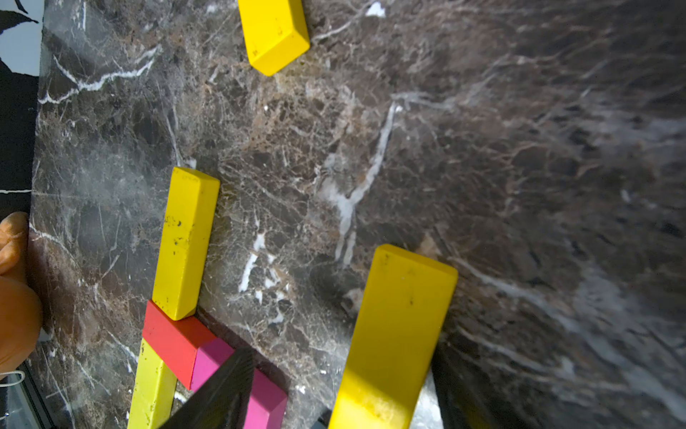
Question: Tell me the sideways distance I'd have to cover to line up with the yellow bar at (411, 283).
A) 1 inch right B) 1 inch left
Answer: A

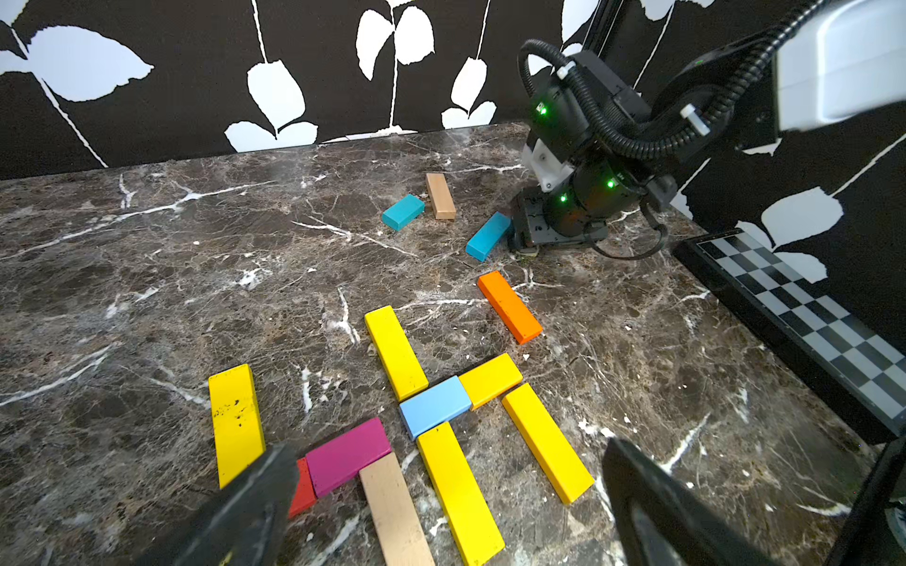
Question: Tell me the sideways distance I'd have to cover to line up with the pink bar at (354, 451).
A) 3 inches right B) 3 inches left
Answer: B

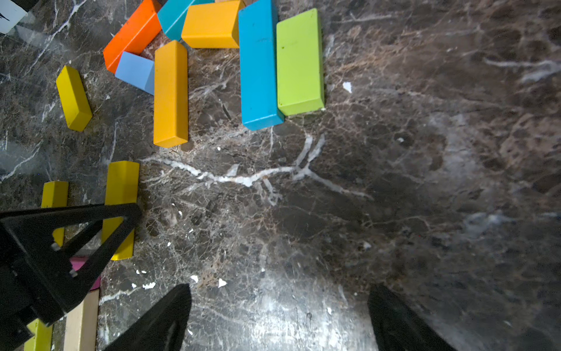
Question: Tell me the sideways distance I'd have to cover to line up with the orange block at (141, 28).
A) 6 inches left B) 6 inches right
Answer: A

